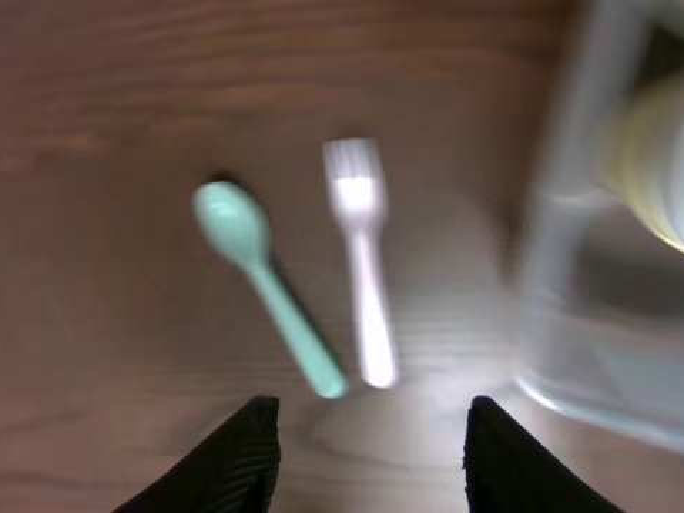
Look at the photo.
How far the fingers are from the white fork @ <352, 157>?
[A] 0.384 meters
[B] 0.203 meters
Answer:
B
